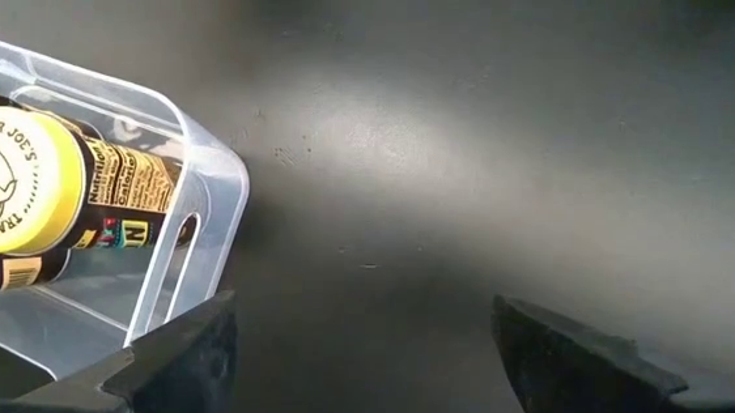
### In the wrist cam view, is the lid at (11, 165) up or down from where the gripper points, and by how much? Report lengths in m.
Up 0.030 meters.

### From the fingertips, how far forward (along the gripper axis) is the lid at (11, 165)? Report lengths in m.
About 0.040 meters.

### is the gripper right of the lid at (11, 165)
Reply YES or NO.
YES.

